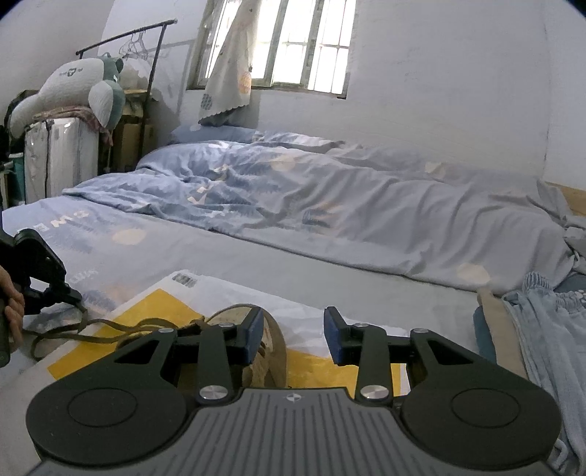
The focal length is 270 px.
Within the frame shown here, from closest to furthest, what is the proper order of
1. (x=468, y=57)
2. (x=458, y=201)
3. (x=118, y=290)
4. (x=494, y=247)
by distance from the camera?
(x=118, y=290)
(x=494, y=247)
(x=458, y=201)
(x=468, y=57)

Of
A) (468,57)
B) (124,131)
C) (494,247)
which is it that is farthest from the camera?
(124,131)

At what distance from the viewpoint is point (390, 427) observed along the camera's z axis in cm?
4.5

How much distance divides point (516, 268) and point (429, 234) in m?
0.290

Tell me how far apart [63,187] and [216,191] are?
2.770ft

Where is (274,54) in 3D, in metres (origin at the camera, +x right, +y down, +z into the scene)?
(-0.105, -1.094, 1.260)

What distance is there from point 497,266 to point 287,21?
1.622 meters

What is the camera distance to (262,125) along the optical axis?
52.61 inches

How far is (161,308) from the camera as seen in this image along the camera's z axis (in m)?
0.311

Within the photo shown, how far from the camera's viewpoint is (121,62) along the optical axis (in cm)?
109.2

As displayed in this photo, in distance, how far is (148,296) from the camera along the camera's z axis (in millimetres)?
320

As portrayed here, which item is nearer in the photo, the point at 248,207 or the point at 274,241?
the point at 274,241

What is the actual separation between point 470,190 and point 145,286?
0.982 metres

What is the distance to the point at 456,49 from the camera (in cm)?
94.2

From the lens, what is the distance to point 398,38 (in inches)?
40.03

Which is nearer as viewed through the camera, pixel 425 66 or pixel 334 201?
pixel 334 201

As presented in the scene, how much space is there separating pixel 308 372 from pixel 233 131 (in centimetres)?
127.9

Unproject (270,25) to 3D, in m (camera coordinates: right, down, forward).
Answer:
(-0.132, -1.293, 1.201)

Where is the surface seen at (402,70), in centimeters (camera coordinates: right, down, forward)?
(54.7, -88.3, 107.4)

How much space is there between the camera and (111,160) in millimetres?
1249

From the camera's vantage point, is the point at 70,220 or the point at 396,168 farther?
the point at 396,168

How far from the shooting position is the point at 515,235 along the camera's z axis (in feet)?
2.030

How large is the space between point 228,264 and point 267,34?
57.48 inches
